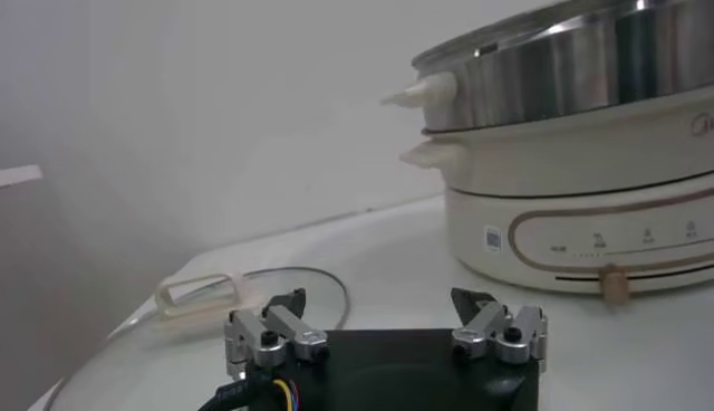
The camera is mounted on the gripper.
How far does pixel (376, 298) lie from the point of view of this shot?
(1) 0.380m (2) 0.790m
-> (1)
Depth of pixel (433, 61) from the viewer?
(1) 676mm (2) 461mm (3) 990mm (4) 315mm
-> (4)
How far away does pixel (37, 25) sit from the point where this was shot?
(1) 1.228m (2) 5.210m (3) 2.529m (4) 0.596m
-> (4)
